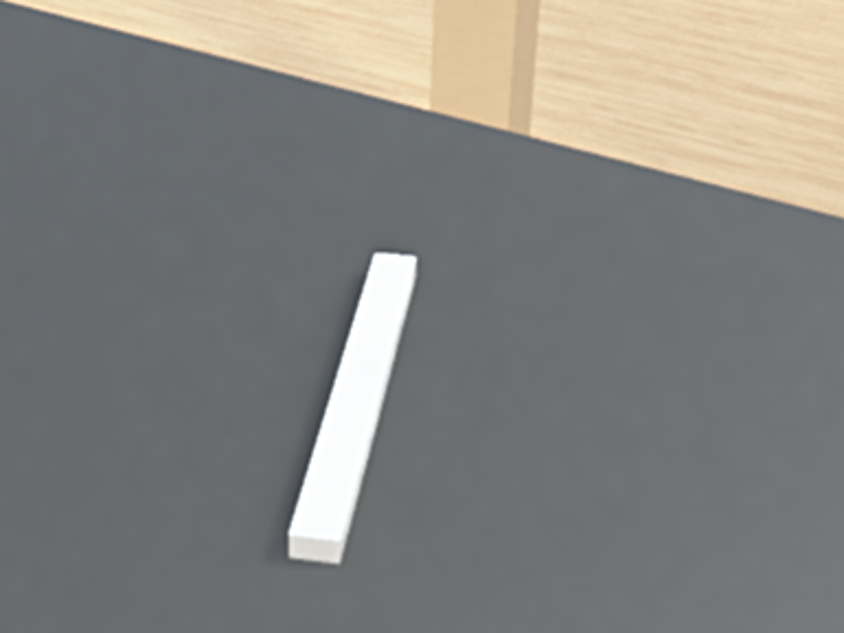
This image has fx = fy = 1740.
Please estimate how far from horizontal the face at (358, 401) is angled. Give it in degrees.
0°
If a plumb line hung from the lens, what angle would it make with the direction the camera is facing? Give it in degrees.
57°
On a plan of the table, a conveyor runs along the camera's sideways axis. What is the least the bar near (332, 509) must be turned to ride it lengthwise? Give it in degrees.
82°
